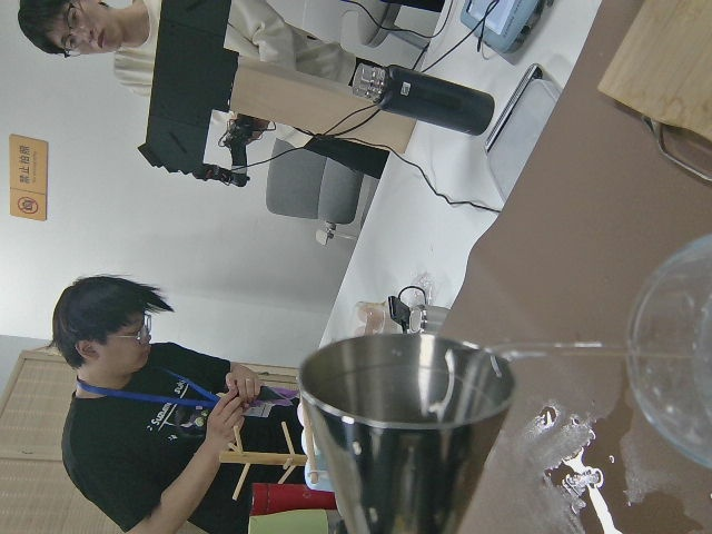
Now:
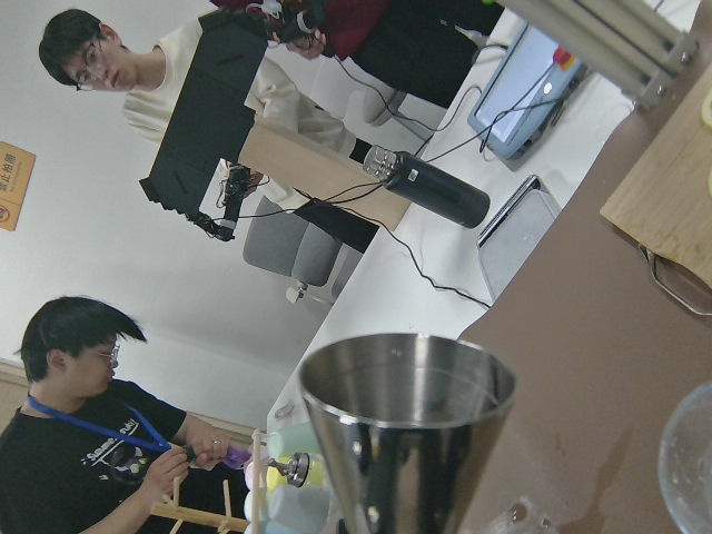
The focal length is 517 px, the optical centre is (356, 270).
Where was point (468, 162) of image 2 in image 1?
[468, 65]
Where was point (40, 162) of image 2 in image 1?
[54, 149]
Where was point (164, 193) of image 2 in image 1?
[164, 155]
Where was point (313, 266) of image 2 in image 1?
[338, 204]
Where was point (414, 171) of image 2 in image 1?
[406, 85]
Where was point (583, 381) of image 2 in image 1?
[598, 274]
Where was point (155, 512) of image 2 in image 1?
[223, 460]
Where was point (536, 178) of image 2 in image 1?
[537, 67]
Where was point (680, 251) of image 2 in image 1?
[686, 115]
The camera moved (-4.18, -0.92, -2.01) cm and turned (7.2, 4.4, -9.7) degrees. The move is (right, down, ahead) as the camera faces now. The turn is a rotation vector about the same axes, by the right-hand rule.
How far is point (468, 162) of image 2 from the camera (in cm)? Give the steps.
Same point in image 1: (468, 65)
Lens distortion: small
With the camera's turn undone = (468, 65) rotated by (-7.2, -4.4, 9.7) degrees = (449, 156)
Shift in x = 449 − 468 = -19 px
Pixels from centre = 449 − 356 = 93 px
Depth = (focal length × move right − pixels from centre × move ahead) / shift = (517 × (-4.18) − 93 × (-2.01)) / (-19) = (-2161.06 − (-186.93)) / (-19) = -1974.13 / (-19) = 103.9 cm
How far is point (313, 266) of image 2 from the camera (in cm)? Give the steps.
Same point in image 1: (338, 204)
Lens distortion: small
With the camera's turn undone = (338, 204) rotated by (-7.2, -4.4, 9.7) degrees = (304, 263)
Shift in x = 304 − 313 = -9 px, too small to triangulate
Estimated depth ≈ 236.5 cm
